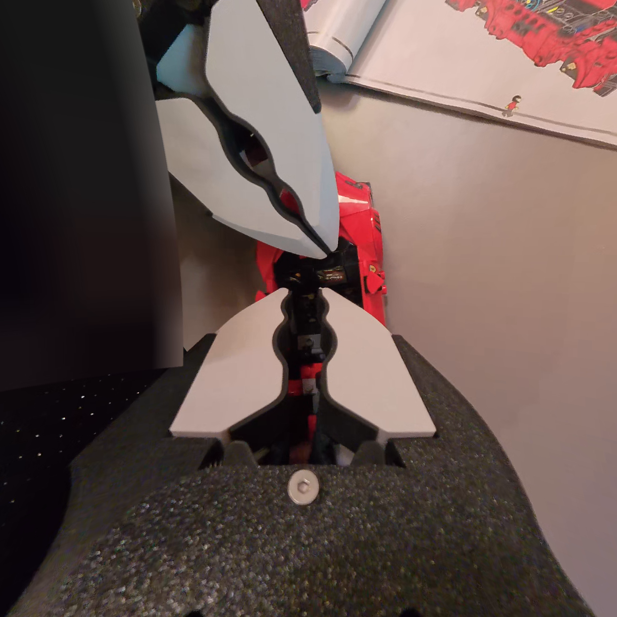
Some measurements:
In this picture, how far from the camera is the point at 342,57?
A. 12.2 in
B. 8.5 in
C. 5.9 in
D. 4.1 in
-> C
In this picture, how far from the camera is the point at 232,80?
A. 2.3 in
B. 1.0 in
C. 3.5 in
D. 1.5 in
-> C
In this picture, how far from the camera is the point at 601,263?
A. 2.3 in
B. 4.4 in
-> B
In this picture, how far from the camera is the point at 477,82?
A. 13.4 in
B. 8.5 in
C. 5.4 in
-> C
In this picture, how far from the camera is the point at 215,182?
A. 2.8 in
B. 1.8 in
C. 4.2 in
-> C
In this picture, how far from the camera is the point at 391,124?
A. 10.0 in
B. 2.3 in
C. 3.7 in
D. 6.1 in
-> D
